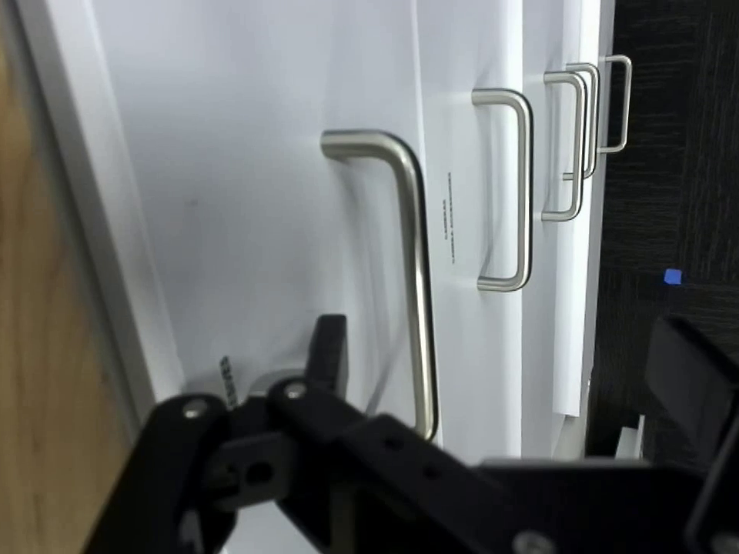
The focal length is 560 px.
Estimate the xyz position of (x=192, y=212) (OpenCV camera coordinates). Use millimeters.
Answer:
(-37, -14, 122)

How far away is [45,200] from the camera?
9.4 centimetres

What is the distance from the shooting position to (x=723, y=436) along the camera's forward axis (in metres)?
0.124

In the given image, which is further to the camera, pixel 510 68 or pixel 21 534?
pixel 510 68

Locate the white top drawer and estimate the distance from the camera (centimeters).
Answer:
(245, 192), 13.6 centimeters

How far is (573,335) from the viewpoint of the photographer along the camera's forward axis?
676 mm

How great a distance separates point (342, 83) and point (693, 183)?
788 millimetres

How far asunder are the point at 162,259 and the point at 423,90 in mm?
145

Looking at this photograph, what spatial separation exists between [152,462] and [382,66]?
0.489 feet

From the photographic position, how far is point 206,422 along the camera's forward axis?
103 mm

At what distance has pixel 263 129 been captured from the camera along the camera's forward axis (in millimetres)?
140

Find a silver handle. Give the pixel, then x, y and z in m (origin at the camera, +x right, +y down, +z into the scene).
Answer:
[416,254], at (0.014, -0.007, 0.162)

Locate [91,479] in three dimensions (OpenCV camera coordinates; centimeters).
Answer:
(-5.1, 3.7, 10.6)

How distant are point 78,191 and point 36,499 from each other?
0.052 meters

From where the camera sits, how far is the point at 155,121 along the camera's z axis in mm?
112

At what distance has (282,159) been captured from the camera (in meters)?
0.148

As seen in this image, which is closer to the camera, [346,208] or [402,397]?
[346,208]

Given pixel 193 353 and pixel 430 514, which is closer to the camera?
pixel 430 514

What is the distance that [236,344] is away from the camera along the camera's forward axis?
138 mm
